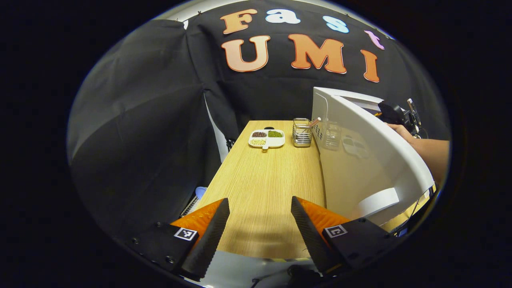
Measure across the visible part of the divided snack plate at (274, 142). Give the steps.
Real size ≈ 16.4 cm
Opposite edges: (248, 140), (284, 139)
Size in the image = √((284 − 248)² + (140 − 139)²) = 36 px
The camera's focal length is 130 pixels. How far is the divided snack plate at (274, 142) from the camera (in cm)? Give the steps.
Distance from the camera = focal length × real size / size in the image = 130 × 16.4 / 36 = 59.2 cm
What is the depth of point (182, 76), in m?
0.58
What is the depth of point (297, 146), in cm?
52.3
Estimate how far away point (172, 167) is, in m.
0.61
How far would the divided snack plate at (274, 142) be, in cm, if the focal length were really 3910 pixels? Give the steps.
Distance from the camera = focal length × real size / size in the image = 3910 × 16.4 / 36 = 1781.2 cm
